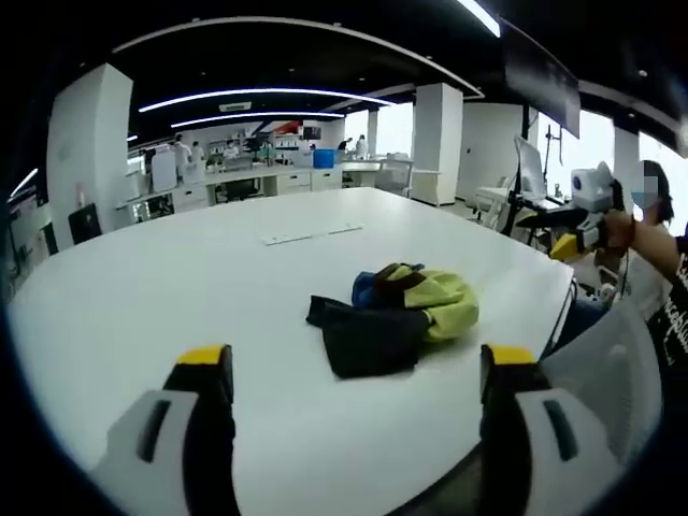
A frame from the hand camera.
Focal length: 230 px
From the camera's point of view, which is nearer: point (521, 266) or point (215, 125)?
Point (521, 266).
From the camera's point of view, which is nearer: point (434, 196) or point (364, 245)?
Point (364, 245).
From the camera's point of view, which is nearer: point (440, 183) or point (259, 291)?
Point (259, 291).
